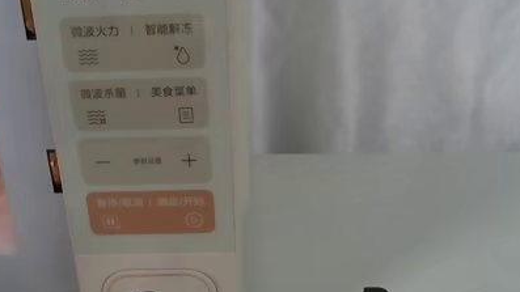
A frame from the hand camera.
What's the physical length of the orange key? ~6 cm
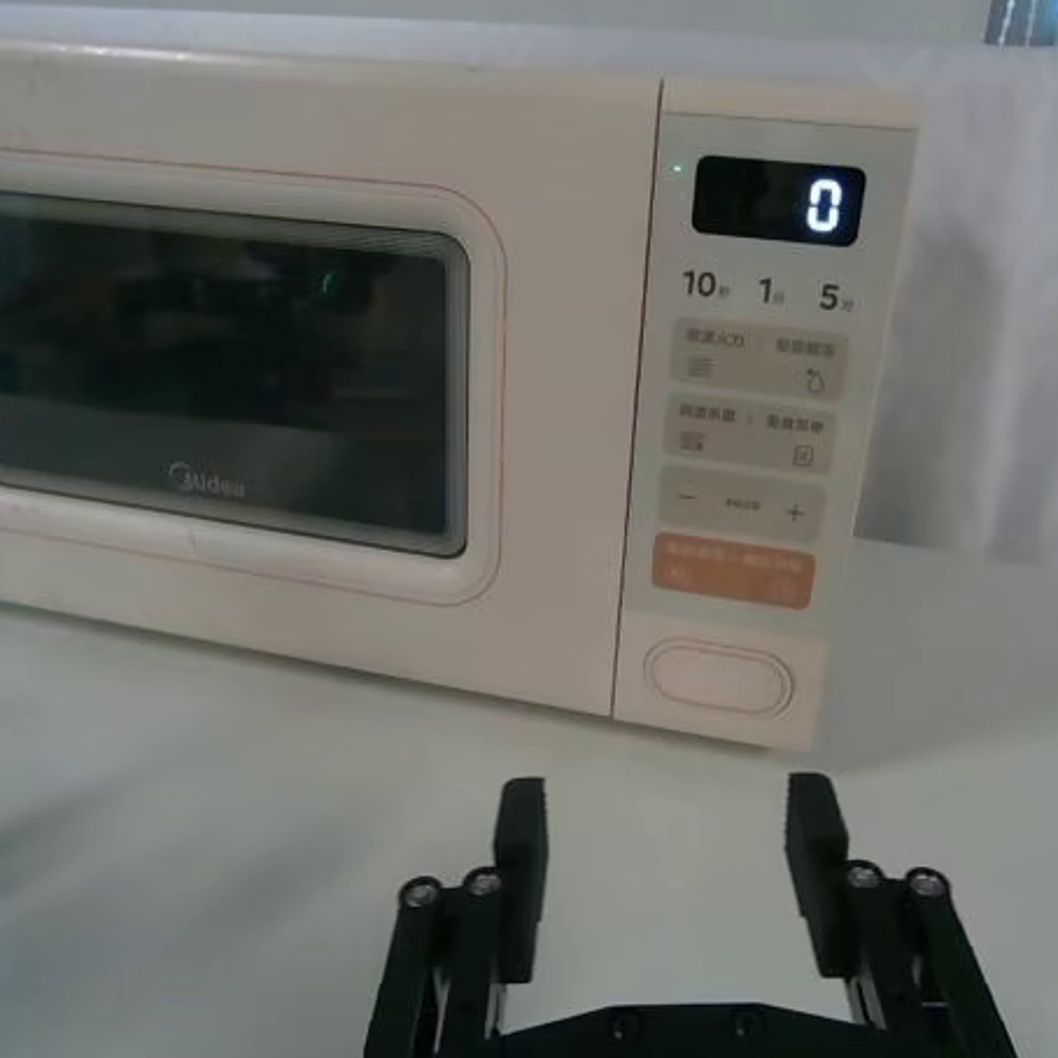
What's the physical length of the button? ~6 cm
